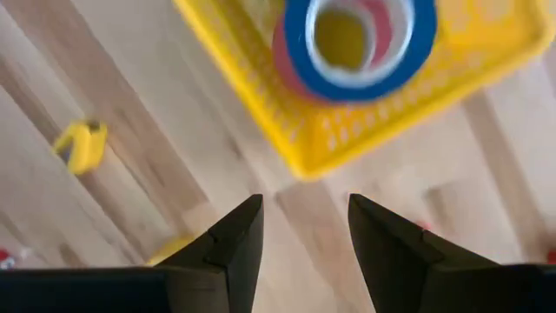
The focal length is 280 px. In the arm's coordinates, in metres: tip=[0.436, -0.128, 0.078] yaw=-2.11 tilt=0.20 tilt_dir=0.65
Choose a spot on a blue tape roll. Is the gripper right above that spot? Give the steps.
Blue tape roll: at (339, 94)
Where the gripper would land: (313, 184)
Offset right in the picture ~ 0.009 m
Offset up in the picture ~ 0.041 m
Picture right, in the arm's axes = (cos(yaw), sin(yaw)) = (cos(-2.11), sin(-2.11)) = (-0.513, -0.858)
Picture up, in the arm's axes = (-sin(yaw), cos(yaw)) = (0.858, -0.513)
Move = offset right * picture right + offset up * picture up = 0.009 * (-0.513, -0.858) + 0.041 * (0.858, -0.513) = (0.031, -0.029) m
Goal = tip + move = (0.436, -0.128) + (0.031, -0.029) = (0.467, -0.157) m
Distance to move = sqrt(0.031**2 + (-0.029)**2) = 0.042 m
Lined up (within 0.02 m)? 0.042 >= 0.02, so no
